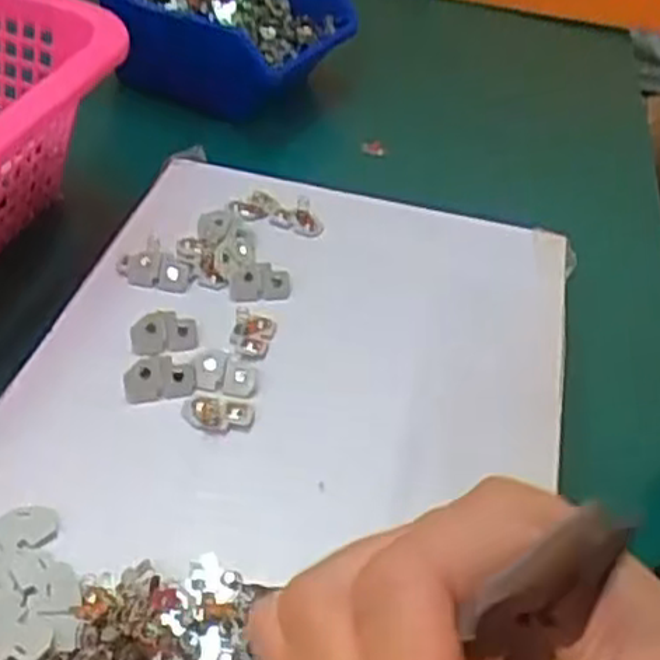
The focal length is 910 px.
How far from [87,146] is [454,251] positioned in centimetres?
33.9

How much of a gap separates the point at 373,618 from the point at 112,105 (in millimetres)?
508

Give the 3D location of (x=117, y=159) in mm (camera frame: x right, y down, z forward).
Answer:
(-156, -125, 661)

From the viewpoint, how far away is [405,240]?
1.390ft

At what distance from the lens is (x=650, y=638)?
0.186 meters

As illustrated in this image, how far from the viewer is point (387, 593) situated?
0.163 metres

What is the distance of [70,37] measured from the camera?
0.437 meters

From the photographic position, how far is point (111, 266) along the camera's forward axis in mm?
399

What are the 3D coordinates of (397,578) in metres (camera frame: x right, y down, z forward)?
(0.012, 0.045, 0.165)

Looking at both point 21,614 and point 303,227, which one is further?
point 303,227

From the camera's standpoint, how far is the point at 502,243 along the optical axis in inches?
17.63

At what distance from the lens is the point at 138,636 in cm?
25.4

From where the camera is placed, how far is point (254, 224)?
1.421ft

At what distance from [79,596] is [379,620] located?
139mm

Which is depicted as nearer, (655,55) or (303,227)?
(303,227)

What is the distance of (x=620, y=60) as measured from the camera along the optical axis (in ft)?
2.701

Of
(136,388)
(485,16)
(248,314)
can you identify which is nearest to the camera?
(136,388)

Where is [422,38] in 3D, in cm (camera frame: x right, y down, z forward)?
(7.4, -23.4, 74.4)

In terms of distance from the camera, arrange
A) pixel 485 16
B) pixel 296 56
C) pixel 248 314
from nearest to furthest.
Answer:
pixel 248 314 → pixel 296 56 → pixel 485 16

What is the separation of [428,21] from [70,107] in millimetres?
403

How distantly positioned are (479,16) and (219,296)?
1.530 feet

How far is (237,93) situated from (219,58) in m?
0.033
